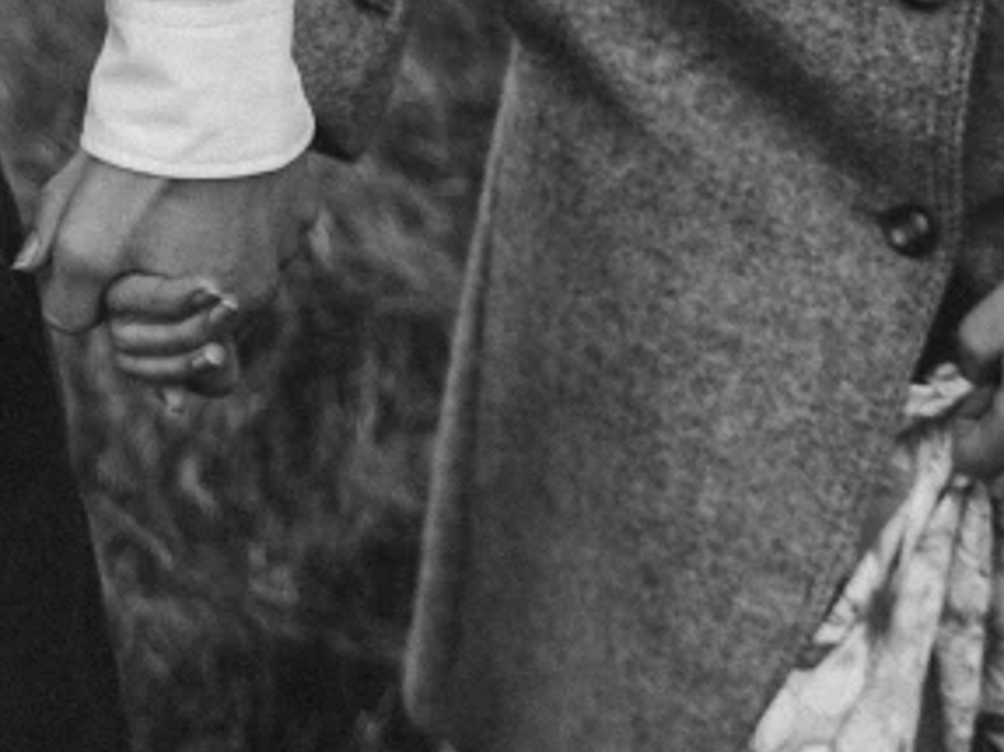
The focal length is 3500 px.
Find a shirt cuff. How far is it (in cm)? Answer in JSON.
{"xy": [197, 85], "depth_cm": 128.6}
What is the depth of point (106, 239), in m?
1.323
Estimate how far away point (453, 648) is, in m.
1.715
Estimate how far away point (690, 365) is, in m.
1.488
